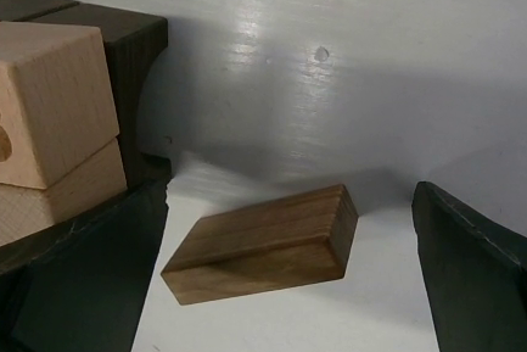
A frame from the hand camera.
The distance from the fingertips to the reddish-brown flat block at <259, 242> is 1.8cm.
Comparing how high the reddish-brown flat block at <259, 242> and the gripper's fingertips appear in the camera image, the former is lower.
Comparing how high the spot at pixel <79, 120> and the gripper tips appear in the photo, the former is higher.
